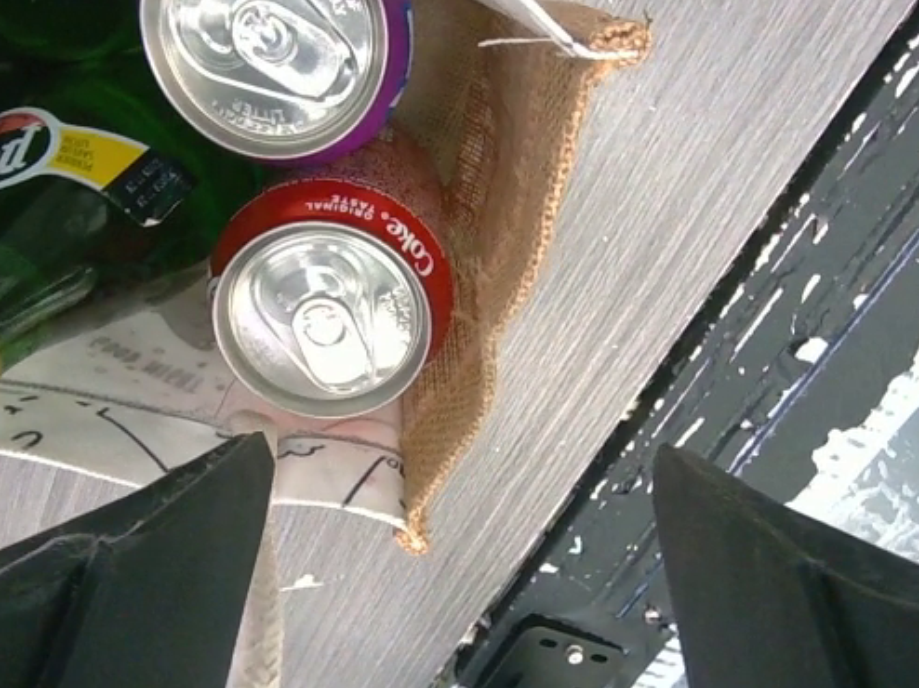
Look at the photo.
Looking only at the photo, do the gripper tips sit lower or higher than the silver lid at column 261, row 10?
lower
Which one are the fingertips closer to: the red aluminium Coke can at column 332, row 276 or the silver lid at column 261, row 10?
red aluminium Coke can
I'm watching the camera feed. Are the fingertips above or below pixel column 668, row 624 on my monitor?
above
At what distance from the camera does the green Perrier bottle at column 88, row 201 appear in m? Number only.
0.154
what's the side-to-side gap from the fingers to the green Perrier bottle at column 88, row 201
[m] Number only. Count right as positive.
-0.080
